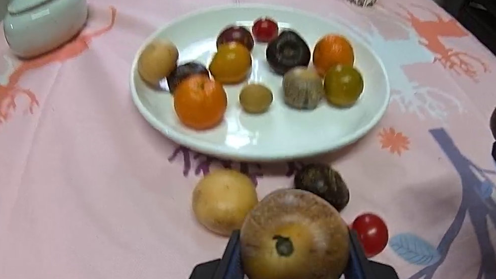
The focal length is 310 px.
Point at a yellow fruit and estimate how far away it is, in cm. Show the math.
Location: (224, 200)
Edge pixels: (204, 227), (241, 172)
Span in pixels = sqrt((241 - 204)^2 + (227 - 172)^2) = 66 px
True span ≈ 4.5 cm
Distance from the camera = focal length * true span / span in pixels = 310 * 4.5 / 66 = 21.1 cm
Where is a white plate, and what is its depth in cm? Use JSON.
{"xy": [358, 130], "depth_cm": 24.0}
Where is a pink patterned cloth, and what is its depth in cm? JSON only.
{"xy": [42, 217], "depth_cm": 18.4}
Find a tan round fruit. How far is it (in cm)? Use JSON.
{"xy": [293, 244], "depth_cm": 9.9}
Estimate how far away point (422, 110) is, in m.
0.329
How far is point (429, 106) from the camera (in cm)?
33.4
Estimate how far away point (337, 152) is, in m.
0.271
